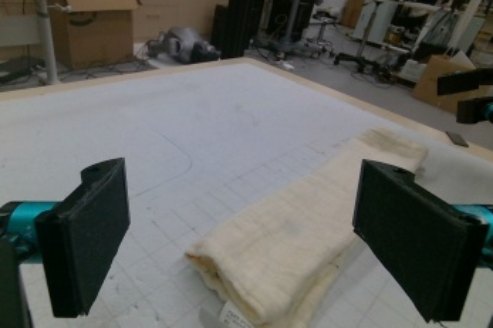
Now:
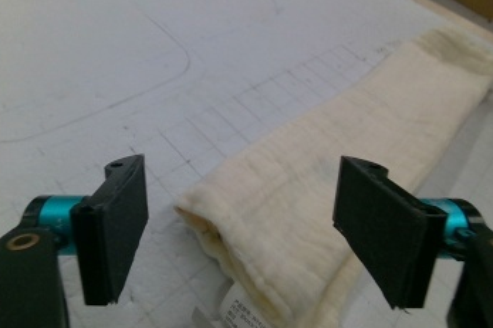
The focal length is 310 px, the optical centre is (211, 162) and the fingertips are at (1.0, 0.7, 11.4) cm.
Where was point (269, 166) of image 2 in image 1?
[249, 226]
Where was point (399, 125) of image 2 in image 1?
[345, 195]
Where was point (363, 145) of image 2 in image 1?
[317, 210]
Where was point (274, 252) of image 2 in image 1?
[254, 279]
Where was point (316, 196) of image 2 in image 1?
[284, 245]
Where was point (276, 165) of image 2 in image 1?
[254, 225]
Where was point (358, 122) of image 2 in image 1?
[314, 195]
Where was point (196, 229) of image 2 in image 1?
[200, 269]
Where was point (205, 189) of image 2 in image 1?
[205, 239]
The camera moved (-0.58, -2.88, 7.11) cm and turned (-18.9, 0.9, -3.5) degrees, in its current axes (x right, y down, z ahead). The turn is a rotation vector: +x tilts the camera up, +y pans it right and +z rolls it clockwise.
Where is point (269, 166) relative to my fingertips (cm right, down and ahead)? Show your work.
In image 1: (249, 226)
Lens distortion: small
Without the rotation = (249, 226) rotated by (18.9, -0.9, 3.5) degrees = (243, 125)
Parallax in y = 125 - 166 = -41 px
Pixels from centre = 125 - 162 = -37 px
Depth = (focal length × move down - pixels from centre × move ahead) / parallax = (310 × (-2.88) - (-37) × 7.11) / (-41) = (-892.8 - (-263.07)) / (-41) = -629.73 / (-41) = 15.4 cm
Right of the camera = (x - centre x) × depth / focal length = (269 - 211) × 15.4 / 310 = 2.9 cm
Down from the camera = (y - centre y) × depth / focal length = (166 - 162) × 15.4 / 310 = 0.2 cm
Offset = (right, down, depth) - fingertips = (2.9, 0.2, 15.4) - (1.0, 0.7, 11.4) = (1.9, -0.5, 4.0) cm
Between the fingers? no
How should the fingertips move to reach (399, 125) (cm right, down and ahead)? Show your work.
In image 1: (345, 195)
Lens distortion: small
Without the rotation = (345, 195) rotated by (18.9, -0.9, 3.5) degrees = (342, 100)
Parallax in x = 342 - 399 = -57 px
Pixels from centre = 342 - 211 = 131 px
Depth = (focal length × move right - pixels from centre × move ahead) / parallax = (310 × (-0.58) - 131 × 7.11) / (-57) = (-179.8 - 931.41) / (-57) = -1111.21 / (-57) = 19.5 cm
Right of the camera ≈ 12.0 cm
Down from the camera ≈ -2.3 cm
Offset = (right, down, depth) - fingertips = (12.0, -2.3, 19.5) - (1.0, 0.7, 11.4) = (11.0, -3.0, 8.1) cm
Between the fingers? no
